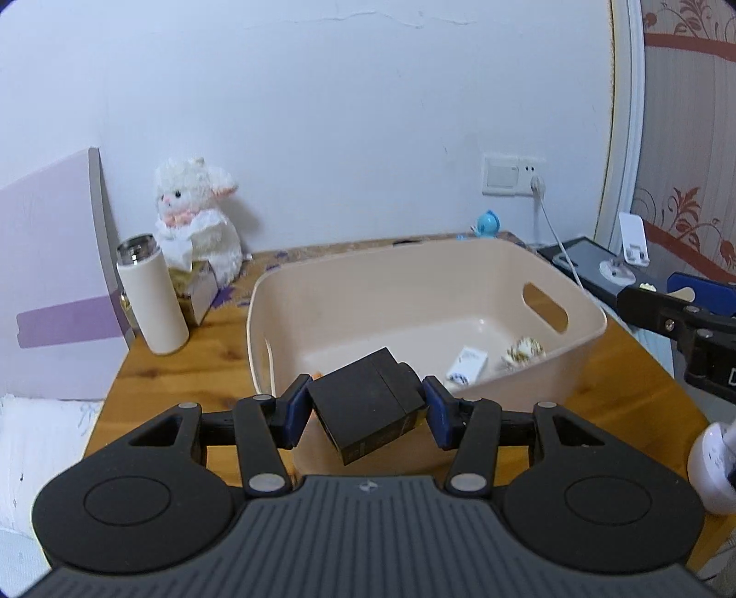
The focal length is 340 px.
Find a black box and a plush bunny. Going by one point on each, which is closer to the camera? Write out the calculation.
Black box: pixel (371, 401), depth ≈ 12.8 cm
Plush bunny: pixel (192, 229), depth ≈ 47.1 cm
Compare the depths: 12.8 < 47.1
Answer: black box
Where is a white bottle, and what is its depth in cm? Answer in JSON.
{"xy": [141, 264], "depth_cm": 33.0}
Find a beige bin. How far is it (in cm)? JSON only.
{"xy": [430, 300], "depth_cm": 40.5}
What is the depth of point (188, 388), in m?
0.35
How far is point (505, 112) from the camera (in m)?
0.59
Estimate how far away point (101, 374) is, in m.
0.58
